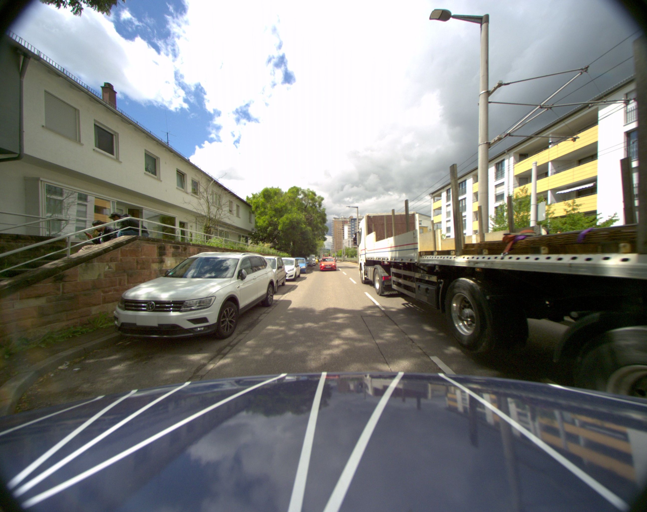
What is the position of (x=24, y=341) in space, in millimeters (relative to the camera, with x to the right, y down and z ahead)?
(-4506, 1237, 3411)

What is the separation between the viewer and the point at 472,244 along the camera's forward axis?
260 inches

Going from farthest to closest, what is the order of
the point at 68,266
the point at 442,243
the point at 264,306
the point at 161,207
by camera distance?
1. the point at 161,207
2. the point at 442,243
3. the point at 264,306
4. the point at 68,266

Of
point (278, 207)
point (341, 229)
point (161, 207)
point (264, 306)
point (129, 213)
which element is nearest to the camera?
point (264, 306)

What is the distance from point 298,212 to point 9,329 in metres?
23.1

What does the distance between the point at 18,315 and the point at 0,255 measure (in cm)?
249

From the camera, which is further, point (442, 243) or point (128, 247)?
point (442, 243)

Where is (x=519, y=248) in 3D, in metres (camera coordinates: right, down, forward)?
(4.39, -0.23, 5.12)

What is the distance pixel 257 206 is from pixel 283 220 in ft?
17.0

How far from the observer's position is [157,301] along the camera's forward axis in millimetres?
3781

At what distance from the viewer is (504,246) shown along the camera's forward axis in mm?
5539

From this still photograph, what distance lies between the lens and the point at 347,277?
1847 centimetres

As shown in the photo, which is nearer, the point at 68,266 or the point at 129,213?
the point at 68,266

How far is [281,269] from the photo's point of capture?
1128cm

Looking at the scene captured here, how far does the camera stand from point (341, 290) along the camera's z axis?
444 inches

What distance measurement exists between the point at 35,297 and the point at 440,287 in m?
6.84

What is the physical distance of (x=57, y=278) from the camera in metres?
3.79

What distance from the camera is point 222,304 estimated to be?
13.6 feet

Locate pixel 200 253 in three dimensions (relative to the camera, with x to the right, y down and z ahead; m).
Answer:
(-4.39, -0.18, 8.00)

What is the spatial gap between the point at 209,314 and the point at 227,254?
6.84 m

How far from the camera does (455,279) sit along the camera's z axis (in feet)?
10.9

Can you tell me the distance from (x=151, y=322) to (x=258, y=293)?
2.59m

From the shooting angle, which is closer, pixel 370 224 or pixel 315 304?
pixel 315 304
